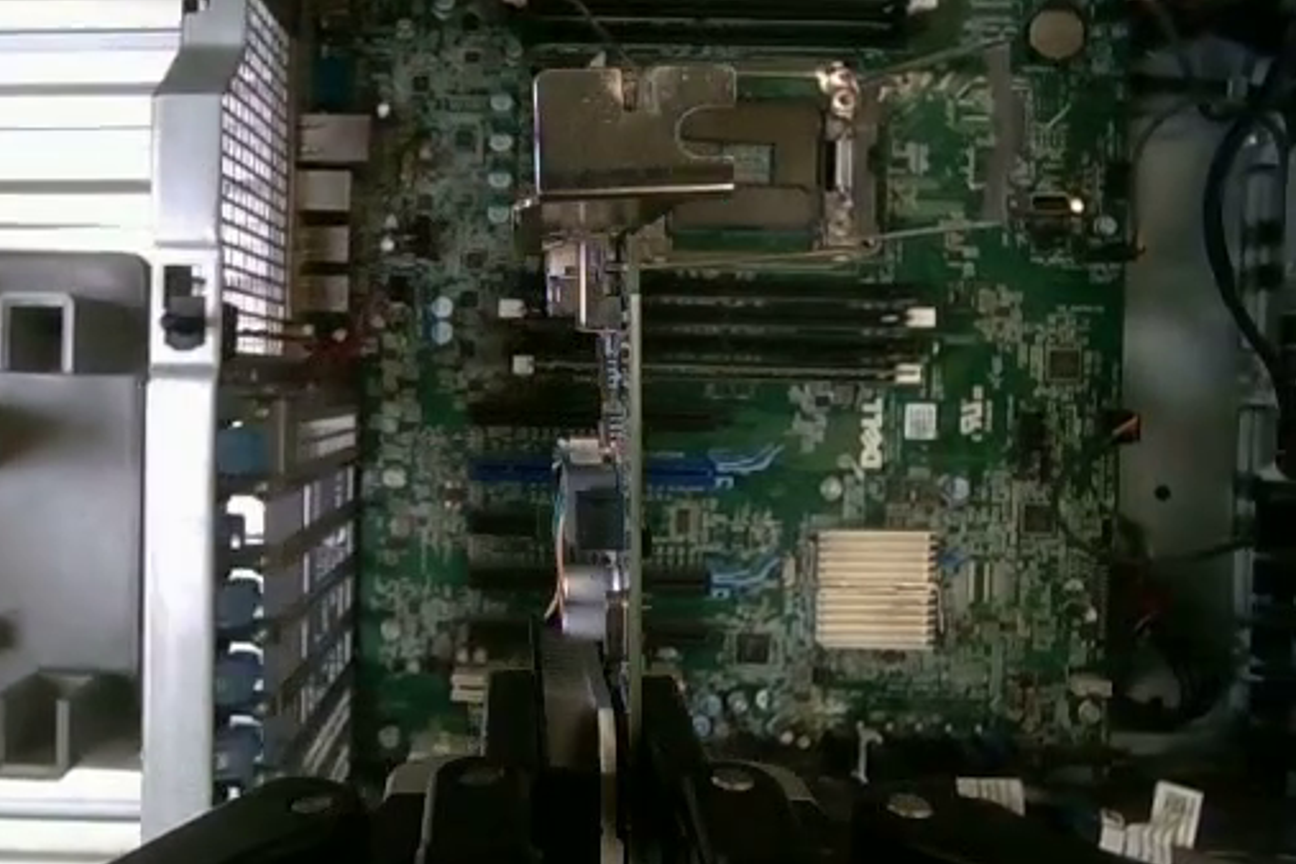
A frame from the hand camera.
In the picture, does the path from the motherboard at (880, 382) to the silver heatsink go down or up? Down.
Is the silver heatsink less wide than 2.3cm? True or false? False.
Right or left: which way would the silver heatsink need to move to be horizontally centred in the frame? Left.
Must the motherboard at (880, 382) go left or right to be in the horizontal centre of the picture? Left.
